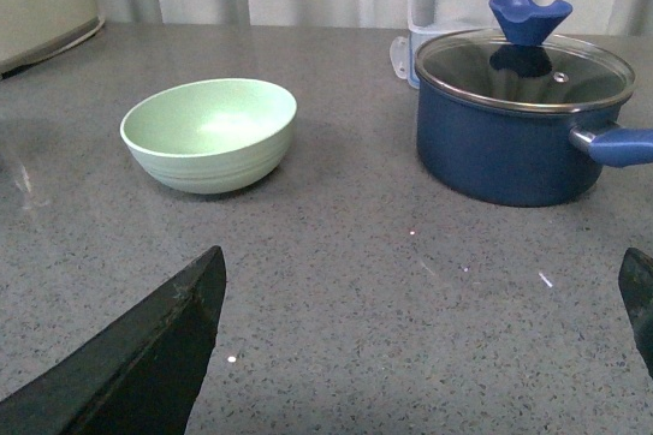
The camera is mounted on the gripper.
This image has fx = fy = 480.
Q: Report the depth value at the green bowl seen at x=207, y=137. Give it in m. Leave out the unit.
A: 0.441
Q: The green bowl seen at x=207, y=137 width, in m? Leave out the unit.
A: 0.126
